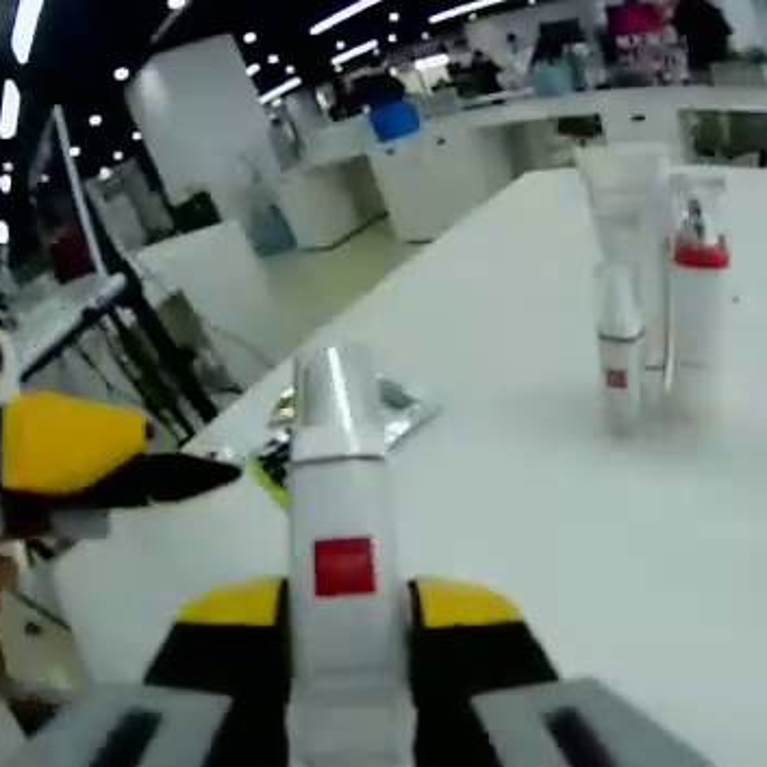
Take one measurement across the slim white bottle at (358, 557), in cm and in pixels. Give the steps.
Actual size ≈ 2.4 cm
Endpoints: (291, 559), (396, 557)
Size in pixels = √((396 − 291)² + (559 − 557)²) = 105 px
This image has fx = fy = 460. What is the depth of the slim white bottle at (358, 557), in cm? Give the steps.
Distance from the camera = focal length × actual size / size in pixels = 460 × 2.4 / 105 = 10.5 cm
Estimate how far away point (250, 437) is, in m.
0.454
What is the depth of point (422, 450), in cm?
35.1
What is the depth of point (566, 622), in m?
0.196
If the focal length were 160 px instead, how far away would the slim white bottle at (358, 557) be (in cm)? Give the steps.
Distance from the camera = focal length × actual size / size in pixels = 160 × 2.4 / 105 = 3.7 cm
